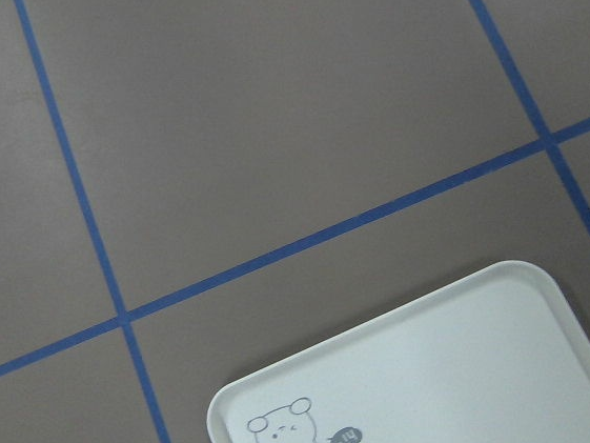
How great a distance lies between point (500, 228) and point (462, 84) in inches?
4.91

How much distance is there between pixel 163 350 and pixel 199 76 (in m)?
0.256

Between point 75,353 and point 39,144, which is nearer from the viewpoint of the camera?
point 75,353

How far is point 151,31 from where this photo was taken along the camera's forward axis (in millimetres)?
479

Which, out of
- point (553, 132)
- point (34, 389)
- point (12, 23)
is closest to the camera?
point (553, 132)

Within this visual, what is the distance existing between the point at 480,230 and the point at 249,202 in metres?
0.198

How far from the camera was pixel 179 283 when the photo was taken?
1.464ft

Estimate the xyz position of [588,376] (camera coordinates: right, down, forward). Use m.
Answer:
(0.223, 0.117, 0.365)

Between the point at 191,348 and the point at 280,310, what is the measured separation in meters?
0.088

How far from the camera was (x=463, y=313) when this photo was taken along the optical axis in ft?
1.281

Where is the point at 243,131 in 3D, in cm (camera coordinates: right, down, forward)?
(-4.7, -8.3, 44.8)

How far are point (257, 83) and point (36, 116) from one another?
231mm

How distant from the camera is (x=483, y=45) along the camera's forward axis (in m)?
0.410

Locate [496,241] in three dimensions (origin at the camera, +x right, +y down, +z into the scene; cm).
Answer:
(16.3, 1.6, 39.2)

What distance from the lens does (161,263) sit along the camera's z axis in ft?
1.482

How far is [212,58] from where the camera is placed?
46.2cm

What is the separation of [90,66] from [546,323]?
47.4 cm

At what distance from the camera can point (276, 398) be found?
0.415 meters

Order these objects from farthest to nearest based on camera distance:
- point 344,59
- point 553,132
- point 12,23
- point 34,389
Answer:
point 12,23
point 34,389
point 344,59
point 553,132

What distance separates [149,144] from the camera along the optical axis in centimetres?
46.7

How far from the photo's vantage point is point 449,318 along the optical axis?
39.2 centimetres

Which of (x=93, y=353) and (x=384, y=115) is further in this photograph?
(x=93, y=353)
